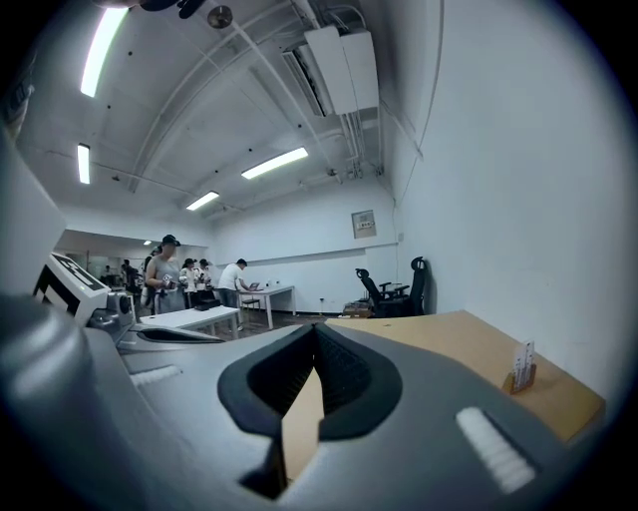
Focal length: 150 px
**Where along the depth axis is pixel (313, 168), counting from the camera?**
273.4 cm

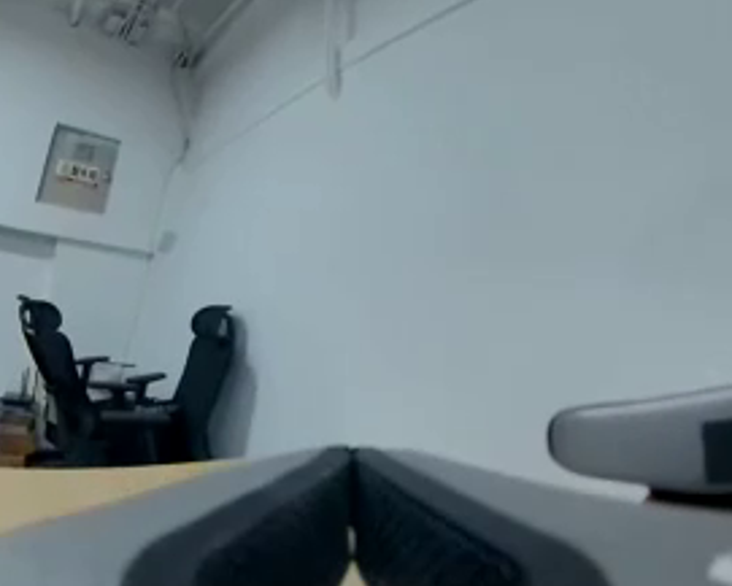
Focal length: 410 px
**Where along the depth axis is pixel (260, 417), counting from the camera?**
153.6 cm

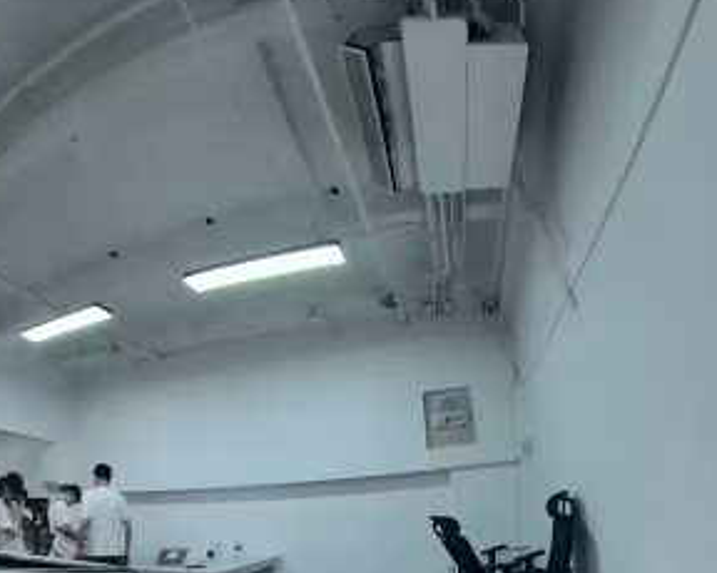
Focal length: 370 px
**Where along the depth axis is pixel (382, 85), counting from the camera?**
168.3 cm

